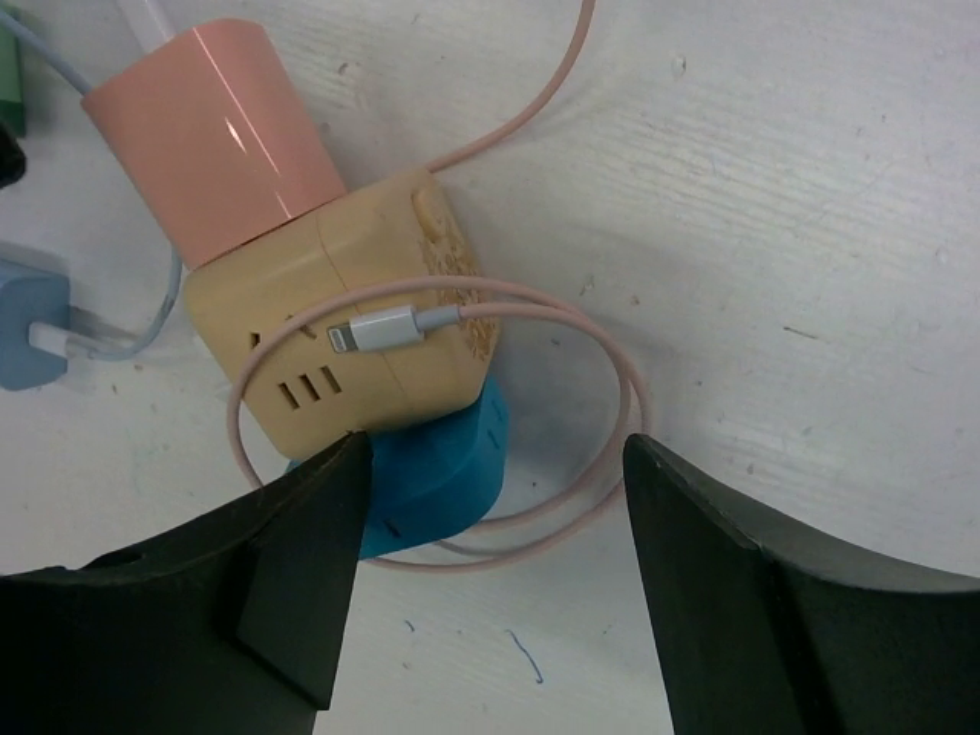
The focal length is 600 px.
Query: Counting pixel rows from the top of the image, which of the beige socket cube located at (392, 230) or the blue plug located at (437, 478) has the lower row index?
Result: The beige socket cube.
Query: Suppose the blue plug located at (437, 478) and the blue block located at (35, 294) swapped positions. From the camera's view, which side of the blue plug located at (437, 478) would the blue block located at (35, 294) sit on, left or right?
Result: Right.
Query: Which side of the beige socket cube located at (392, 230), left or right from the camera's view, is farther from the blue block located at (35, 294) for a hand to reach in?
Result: Right.
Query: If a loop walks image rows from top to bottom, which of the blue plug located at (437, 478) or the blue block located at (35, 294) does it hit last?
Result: The blue plug.
